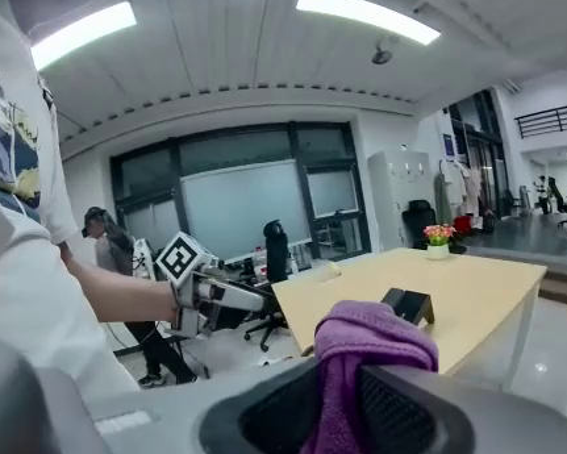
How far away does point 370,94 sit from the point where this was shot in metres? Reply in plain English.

The camera is separated from point 370,94 by 2.63 meters.

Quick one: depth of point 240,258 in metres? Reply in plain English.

The range from the camera to point 240,258 is 2.69 meters.

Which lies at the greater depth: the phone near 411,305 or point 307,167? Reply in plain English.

Between the phone near 411,305 and point 307,167, the object deeper in the scene is point 307,167.

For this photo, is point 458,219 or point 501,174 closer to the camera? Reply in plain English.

Comparing point 458,219 and point 501,174, the smaller distance from the camera belongs to point 458,219.

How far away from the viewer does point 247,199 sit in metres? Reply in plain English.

From where the picture was taken, point 247,199 is about 2.77 meters away.

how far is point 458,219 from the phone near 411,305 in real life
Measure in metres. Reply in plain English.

The distance of the phone near 411,305 from point 458,219 is about 3.56 meters.

